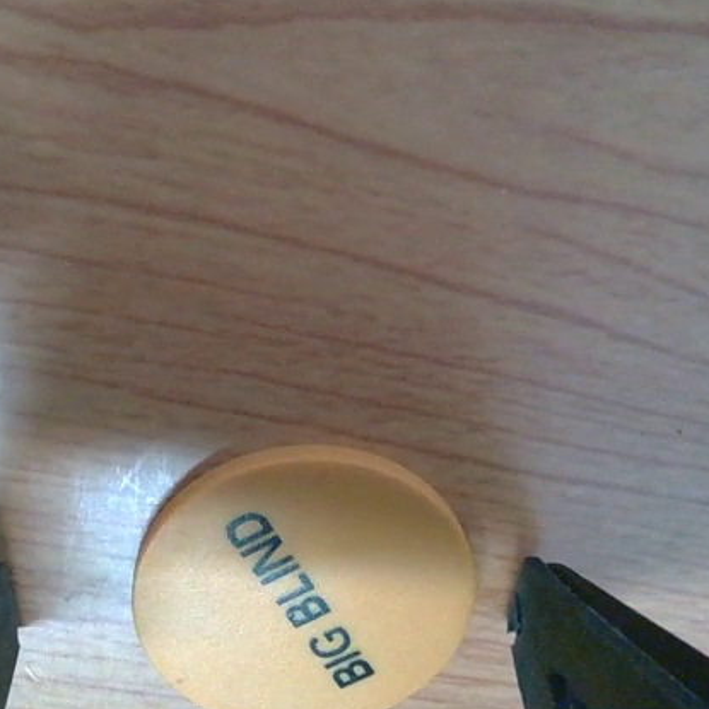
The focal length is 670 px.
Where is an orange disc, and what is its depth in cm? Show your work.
Position in the image: (304, 581)
Edge pixels: (134, 587), (474, 587)
Apparent size = 474 - 134 = 340 px
True size ≈ 4.8 cm
Distance from the camera = focal length · true size / apparent size = 670 · 4.8 / 340 = 9.5 cm
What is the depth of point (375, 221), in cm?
7.8
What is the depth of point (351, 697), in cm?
10.1
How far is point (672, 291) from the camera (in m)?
0.082
